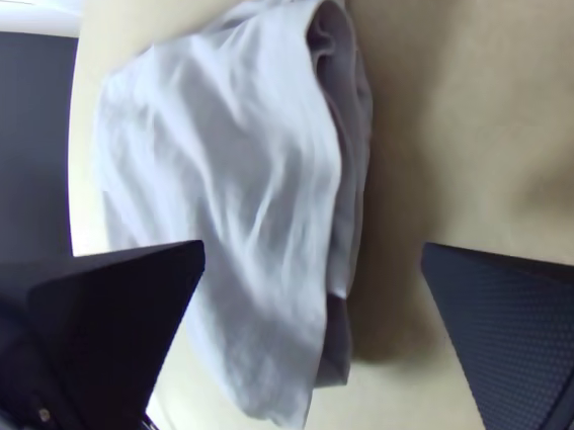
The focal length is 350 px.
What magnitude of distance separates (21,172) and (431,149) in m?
1.74

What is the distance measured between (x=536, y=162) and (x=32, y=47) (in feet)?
5.73

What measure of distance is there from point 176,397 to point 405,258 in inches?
14.25

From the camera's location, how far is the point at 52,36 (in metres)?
1.15

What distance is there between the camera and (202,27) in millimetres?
227

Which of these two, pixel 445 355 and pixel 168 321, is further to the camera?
pixel 445 355

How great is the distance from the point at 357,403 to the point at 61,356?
17.4cm

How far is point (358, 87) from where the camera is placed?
13.9cm

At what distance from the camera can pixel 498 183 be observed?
0.11m

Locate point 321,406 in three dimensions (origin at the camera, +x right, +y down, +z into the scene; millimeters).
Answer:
(19, 126, 201)

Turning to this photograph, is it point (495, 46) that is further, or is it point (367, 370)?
point (367, 370)

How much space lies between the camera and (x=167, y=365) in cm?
36.5

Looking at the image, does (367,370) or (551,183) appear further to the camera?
(367,370)

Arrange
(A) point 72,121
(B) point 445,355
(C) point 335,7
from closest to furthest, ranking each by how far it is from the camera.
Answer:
(C) point 335,7, (B) point 445,355, (A) point 72,121

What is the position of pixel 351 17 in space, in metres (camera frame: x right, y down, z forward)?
(0.030, -0.093, 0.144)

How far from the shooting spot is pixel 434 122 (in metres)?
0.13

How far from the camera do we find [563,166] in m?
0.10

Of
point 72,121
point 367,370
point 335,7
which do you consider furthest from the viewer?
point 72,121

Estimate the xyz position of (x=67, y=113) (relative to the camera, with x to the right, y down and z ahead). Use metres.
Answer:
(-1.050, -0.430, 1.354)

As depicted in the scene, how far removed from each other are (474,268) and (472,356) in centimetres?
2.5

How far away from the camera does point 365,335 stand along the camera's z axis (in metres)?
0.17

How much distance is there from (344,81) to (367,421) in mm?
184

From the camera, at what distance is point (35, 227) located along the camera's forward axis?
1.40 meters
